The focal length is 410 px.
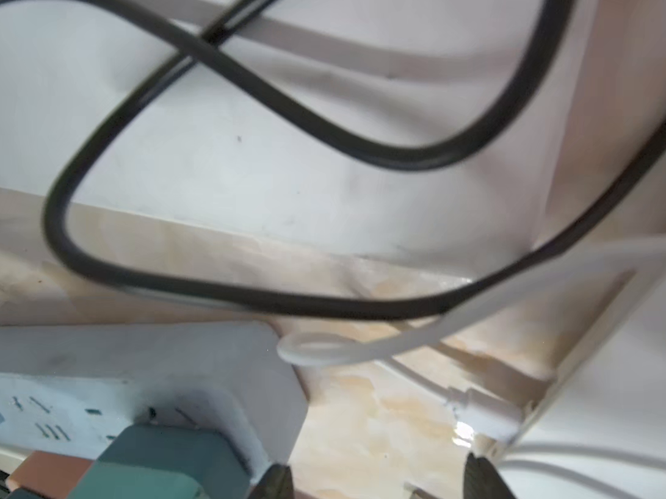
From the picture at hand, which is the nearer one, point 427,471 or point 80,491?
point 80,491

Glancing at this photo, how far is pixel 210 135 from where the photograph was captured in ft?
0.295

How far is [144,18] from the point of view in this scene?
0.076 m

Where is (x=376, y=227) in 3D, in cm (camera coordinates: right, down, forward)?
(1.0, -0.4, 8.8)

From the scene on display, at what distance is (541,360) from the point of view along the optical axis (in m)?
0.104

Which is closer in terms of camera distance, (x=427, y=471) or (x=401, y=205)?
(x=401, y=205)

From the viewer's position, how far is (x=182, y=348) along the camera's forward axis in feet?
0.447

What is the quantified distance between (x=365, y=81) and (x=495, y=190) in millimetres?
31

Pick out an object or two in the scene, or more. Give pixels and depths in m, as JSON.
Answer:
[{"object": "charger connector", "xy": [485, 418], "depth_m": 0.107}]

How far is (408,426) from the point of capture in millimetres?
136

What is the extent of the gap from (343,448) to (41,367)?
0.363 ft

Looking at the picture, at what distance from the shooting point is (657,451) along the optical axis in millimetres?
90

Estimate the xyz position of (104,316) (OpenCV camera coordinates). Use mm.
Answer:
(-88, 25, 172)

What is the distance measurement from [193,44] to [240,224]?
1.48 inches

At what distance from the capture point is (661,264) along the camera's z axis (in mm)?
73

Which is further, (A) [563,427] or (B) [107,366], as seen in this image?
(B) [107,366]

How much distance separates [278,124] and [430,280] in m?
0.053

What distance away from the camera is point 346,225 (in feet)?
0.295
